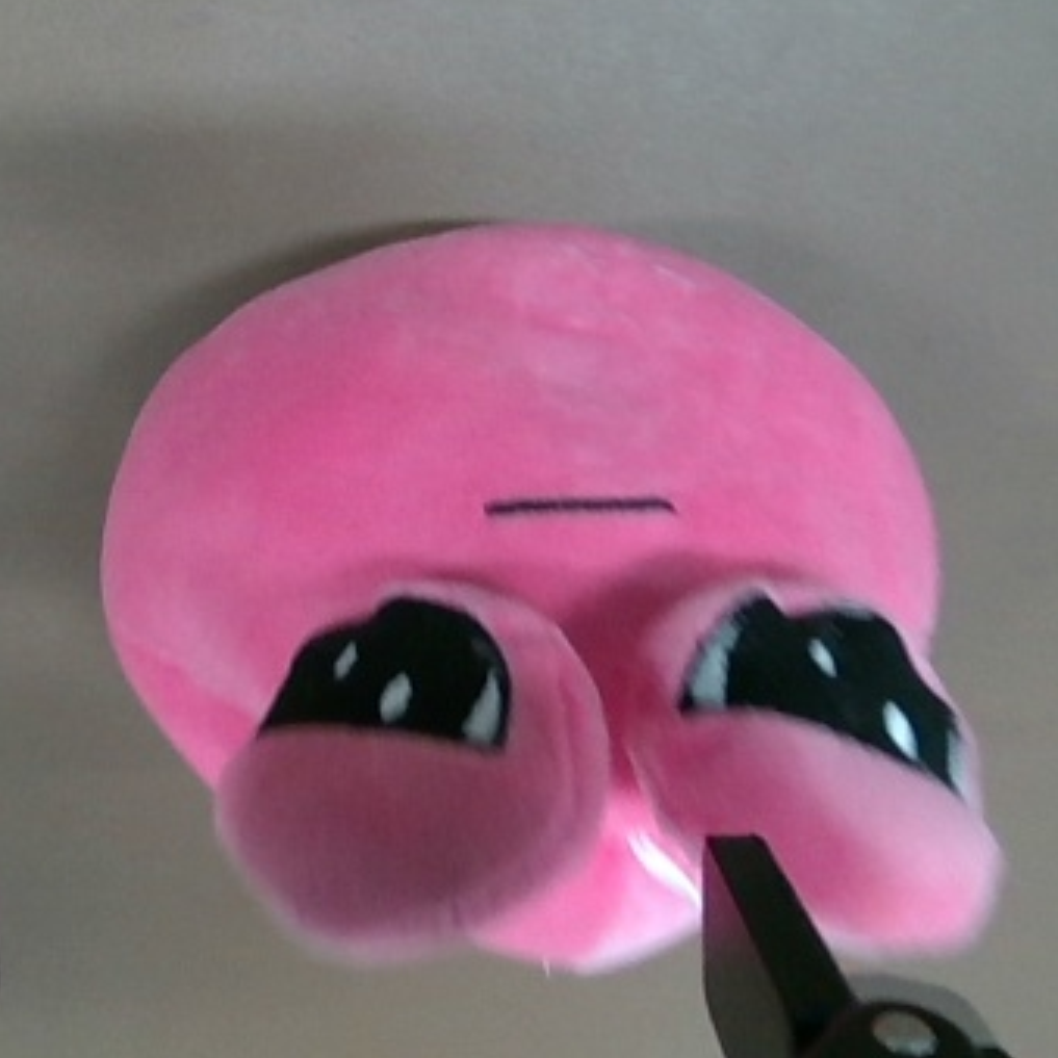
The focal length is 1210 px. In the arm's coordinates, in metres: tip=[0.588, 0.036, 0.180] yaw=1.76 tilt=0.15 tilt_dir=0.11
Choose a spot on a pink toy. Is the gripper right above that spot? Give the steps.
Pink toy: at (522, 550)
Where the gripper would land: (353, 820)
Gap right in the image ≈ 0.028 m
Gap up in the image ≈ 0.019 m
Image right, in the arm's axes = (cos(yaw), sin(yaw)) = (cos(1.76), sin(1.76)) = (-0.188, 0.982)
Image up, in the arm's axes = (-sin(yaw), cos(yaw)) = (-0.982, -0.188)
Move = gap right * image right + gap up * image up = 0.028 * (-0.188, 0.982) + 0.019 * (-0.982, -0.188) = (-0.024, 0.024) m
Goal = tip + move = (0.588, 0.036) + (-0.024, 0.024) = (0.564, 0.060) m
Distance to move = sqrt((-0.024)^2 + 0.024^2) = 0.034 m
Lined up (within 0.02 m)? 0.034 >= 0.02, so no
